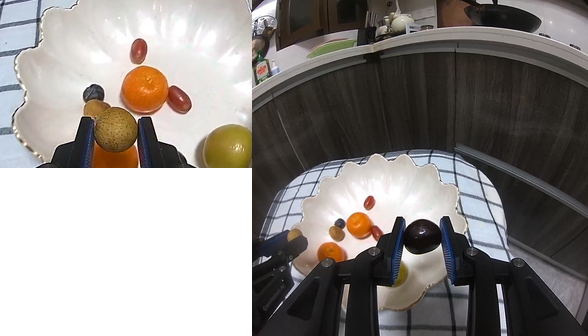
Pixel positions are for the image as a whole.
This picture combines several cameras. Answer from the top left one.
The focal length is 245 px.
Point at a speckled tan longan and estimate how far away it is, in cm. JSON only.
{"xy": [115, 129], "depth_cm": 11.2}
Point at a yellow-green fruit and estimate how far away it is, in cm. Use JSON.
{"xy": [229, 150], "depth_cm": 17.1}
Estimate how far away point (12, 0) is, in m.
0.362
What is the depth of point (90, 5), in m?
0.272
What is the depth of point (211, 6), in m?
0.280
